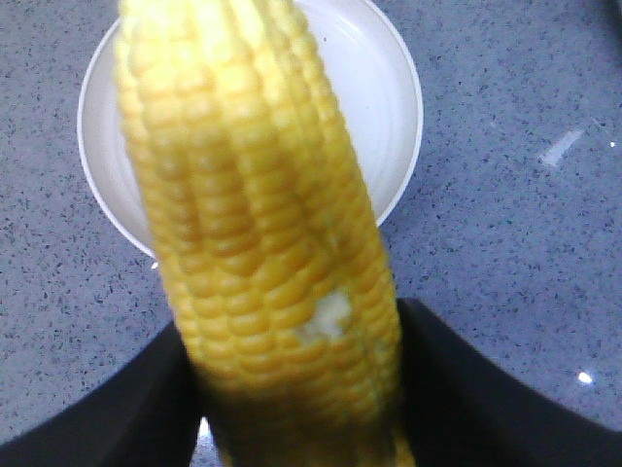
How do point <136, 226> and point <470, 374> compare, which is closer to the camera?
In the depth comparison of point <136, 226> and point <470, 374>, the closer one is point <470, 374>.

Verify: point <377, 139> has smaller depth from the camera than point <280, 30>.
No.

camera to point <232, 273> distance pls
I need it in cm.
In this image, the depth of point <232, 273> is roughly 8.1 cm.

